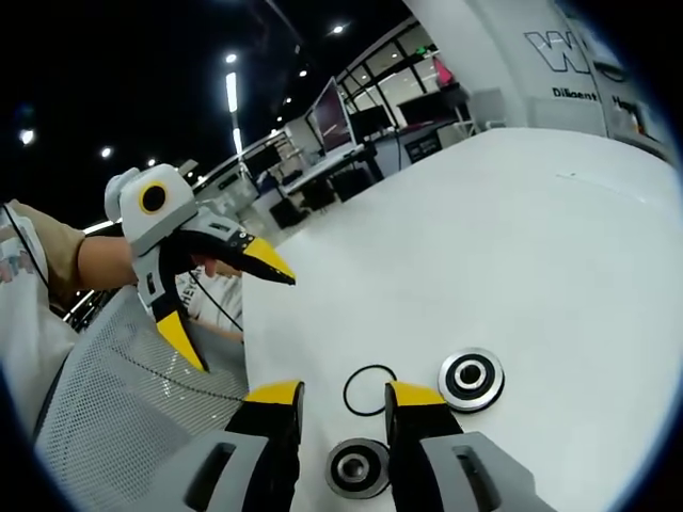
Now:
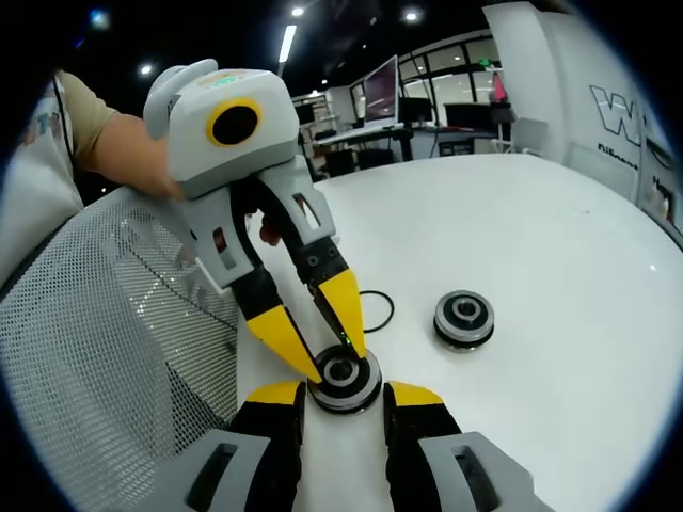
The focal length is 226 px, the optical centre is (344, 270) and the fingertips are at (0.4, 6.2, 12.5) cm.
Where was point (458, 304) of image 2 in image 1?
[460, 371]
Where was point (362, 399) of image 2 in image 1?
[376, 491]
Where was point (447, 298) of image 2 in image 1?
[448, 366]
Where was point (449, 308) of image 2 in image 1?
[452, 380]
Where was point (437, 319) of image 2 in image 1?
[442, 393]
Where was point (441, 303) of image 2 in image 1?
[442, 375]
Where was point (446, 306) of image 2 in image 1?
[448, 378]
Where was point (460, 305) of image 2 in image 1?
[463, 372]
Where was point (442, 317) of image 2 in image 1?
[447, 392]
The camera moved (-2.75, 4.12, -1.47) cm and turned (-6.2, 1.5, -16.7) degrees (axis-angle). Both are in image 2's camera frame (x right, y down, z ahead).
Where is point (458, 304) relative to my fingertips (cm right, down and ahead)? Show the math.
Match in image 1: (460, 371)
Lens distortion: too large to triangulate
Estimated depth ≈ 13.3 cm
Right of the camera ≈ 7.5 cm
Down from the camera ≈ 2.2 cm
Offset = (right, down, depth) − fingertips = (7.5, 2.2, 13.3) − (0.4, 6.2, 12.5) = (7.1, -4.0, 0.8) cm
Is that point where the fingertips would close? no
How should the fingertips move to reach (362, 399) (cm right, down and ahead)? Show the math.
Match in image 1: (376, 491)
Lens distortion: too large to triangulate
Estimated depth ≈ 10.3 cm
Right of the camera ≈ 0.9 cm
Down from the camera ≈ 6.7 cm
Offset = (right, down, depth) − fingertips = (0.9, 6.7, 10.3) − (0.4, 6.2, 12.5) = (0.5, 0.5, -2.2) cm
Is that point where the fingertips would close? yes
